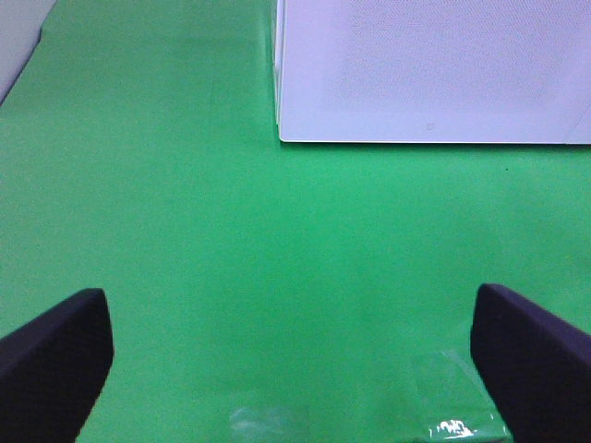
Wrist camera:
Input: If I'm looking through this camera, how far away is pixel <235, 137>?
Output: roughly 56.4 cm
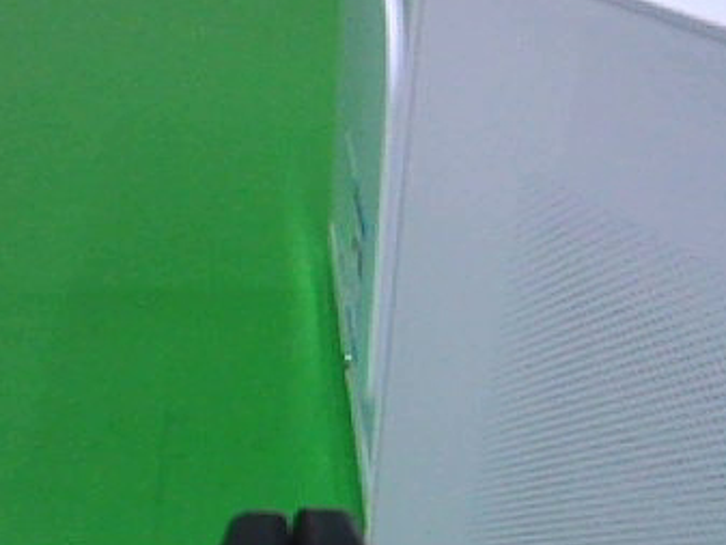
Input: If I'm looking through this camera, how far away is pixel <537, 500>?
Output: roughly 26.8 cm
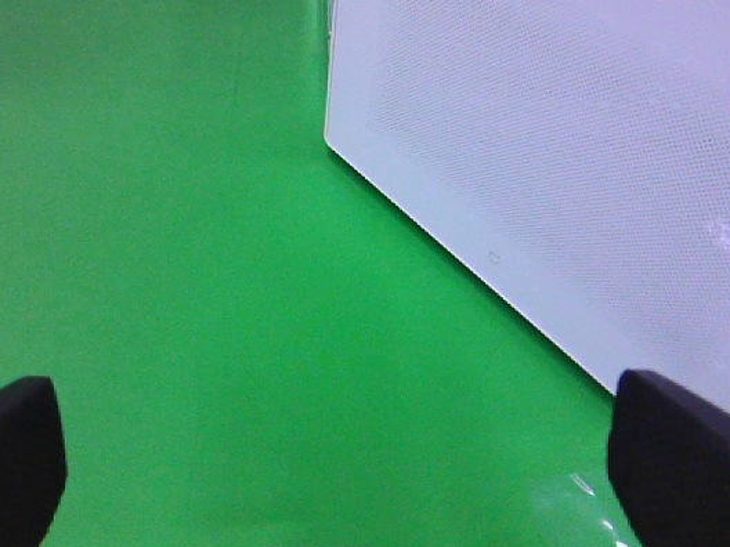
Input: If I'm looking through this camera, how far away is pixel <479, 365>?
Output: roughly 42.6 cm
